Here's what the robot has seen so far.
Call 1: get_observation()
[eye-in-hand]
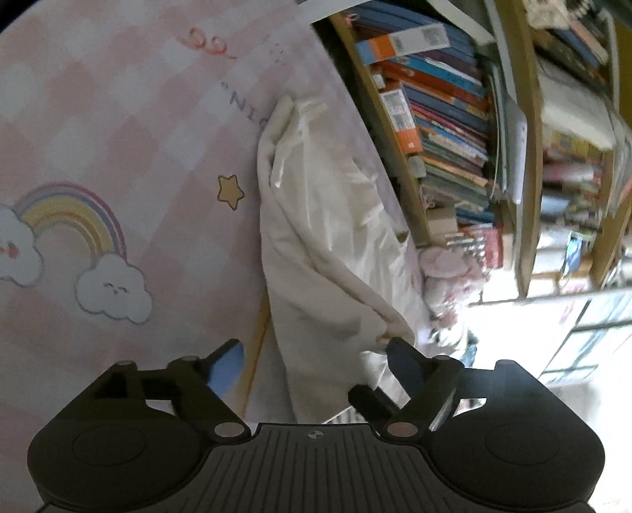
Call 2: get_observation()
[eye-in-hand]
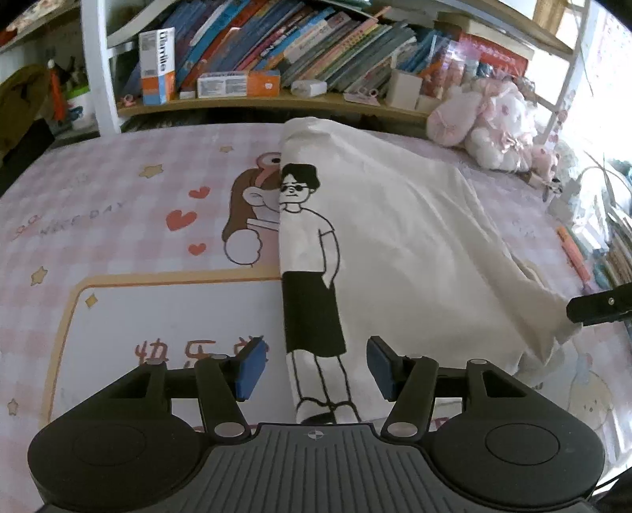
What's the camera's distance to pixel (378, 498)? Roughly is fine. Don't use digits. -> forty millimetres
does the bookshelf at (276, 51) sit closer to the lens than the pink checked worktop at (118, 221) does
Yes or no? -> no
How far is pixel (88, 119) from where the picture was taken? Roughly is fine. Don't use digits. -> four hundred nine millimetres
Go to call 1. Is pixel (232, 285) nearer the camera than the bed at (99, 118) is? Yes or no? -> no
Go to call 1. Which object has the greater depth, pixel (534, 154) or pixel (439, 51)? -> pixel (534, 154)
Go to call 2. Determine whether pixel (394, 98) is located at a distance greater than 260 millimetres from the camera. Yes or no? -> yes
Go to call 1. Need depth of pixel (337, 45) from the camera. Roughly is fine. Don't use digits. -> four hundred two millimetres
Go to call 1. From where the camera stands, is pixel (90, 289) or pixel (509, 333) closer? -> pixel (90, 289)
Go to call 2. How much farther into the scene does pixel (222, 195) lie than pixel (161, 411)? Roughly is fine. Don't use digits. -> two hundred fifty millimetres
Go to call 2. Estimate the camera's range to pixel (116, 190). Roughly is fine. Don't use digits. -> three hundred five millimetres
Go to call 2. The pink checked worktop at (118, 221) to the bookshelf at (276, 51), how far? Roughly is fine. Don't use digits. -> three hundred ninety-seven millimetres
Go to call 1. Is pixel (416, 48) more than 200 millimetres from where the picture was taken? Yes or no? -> yes
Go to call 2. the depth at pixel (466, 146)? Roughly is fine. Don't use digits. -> four hundred sixty-three millimetres
